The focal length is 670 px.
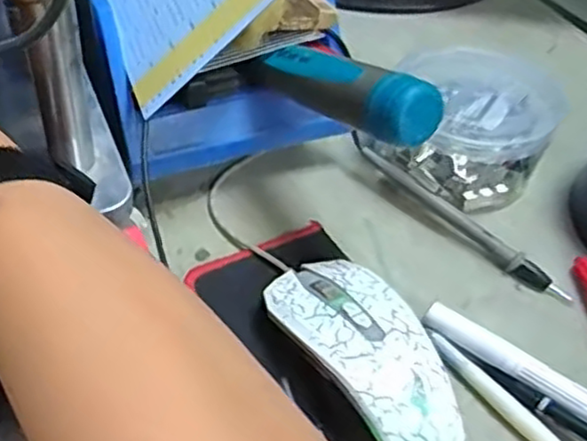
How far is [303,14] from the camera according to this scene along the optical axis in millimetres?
411

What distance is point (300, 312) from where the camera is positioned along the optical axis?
0.36 m

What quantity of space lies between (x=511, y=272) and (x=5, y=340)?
1.080 ft

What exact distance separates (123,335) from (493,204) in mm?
336

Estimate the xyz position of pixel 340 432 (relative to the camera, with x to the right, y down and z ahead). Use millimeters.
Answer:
(19, 104, 352)

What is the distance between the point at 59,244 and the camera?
0.666 feet

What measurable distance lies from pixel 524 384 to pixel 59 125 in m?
0.27

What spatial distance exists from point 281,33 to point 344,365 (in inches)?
7.71

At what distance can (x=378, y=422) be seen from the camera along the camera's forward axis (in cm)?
33.4

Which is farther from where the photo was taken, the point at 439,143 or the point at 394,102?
the point at 439,143

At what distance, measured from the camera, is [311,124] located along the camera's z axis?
444 mm

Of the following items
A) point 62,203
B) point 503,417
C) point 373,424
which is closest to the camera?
point 62,203

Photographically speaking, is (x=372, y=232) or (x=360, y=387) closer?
(x=360, y=387)

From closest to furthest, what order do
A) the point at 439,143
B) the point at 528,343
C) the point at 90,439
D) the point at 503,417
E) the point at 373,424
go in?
the point at 90,439, the point at 373,424, the point at 503,417, the point at 528,343, the point at 439,143

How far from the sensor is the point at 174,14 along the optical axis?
38.1cm

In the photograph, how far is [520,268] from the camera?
0.44 metres

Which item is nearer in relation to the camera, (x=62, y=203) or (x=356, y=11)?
(x=62, y=203)

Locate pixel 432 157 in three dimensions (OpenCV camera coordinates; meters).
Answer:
(0.084, -0.042, 0.475)

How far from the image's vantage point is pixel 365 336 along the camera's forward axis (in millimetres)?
349

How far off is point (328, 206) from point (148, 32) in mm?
162

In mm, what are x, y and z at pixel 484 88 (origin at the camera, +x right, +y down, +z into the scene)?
(118, -88, 489)

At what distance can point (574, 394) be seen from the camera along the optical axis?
381 millimetres

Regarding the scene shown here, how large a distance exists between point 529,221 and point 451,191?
49 mm
